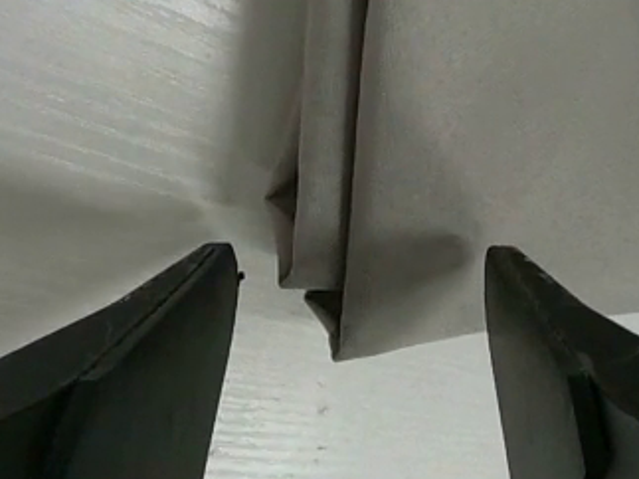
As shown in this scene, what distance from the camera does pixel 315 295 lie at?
0.17 meters

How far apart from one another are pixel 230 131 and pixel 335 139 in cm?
2.1

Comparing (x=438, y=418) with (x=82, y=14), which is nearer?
(x=82, y=14)

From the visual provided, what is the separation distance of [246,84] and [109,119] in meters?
0.03

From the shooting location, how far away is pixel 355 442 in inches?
7.72

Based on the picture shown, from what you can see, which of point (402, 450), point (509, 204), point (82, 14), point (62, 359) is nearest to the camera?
point (62, 359)

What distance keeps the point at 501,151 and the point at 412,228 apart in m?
0.03

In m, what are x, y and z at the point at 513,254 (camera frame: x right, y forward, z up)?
(0.034, 0.134, -0.003)

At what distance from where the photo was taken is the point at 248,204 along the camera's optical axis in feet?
0.53

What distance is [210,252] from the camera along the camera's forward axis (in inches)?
5.41

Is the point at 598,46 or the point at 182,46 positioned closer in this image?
the point at 182,46

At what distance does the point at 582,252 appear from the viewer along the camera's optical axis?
18.6 cm

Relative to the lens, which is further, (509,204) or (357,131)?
(509,204)

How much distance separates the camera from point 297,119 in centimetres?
15.5

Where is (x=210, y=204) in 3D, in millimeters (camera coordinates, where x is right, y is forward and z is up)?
(-21, 157, 7)

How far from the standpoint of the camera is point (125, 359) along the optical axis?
9.2 centimetres

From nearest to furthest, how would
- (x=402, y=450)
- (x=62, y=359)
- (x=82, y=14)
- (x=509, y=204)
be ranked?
(x=62, y=359) → (x=82, y=14) → (x=509, y=204) → (x=402, y=450)

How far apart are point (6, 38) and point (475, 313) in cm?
11.2

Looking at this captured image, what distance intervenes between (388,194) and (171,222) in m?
0.04

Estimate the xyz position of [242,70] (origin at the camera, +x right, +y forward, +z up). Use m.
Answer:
(-0.015, 0.151, 0.033)

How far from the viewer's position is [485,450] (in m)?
0.22

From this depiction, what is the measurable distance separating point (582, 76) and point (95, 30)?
107 mm

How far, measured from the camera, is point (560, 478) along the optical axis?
8.8 cm
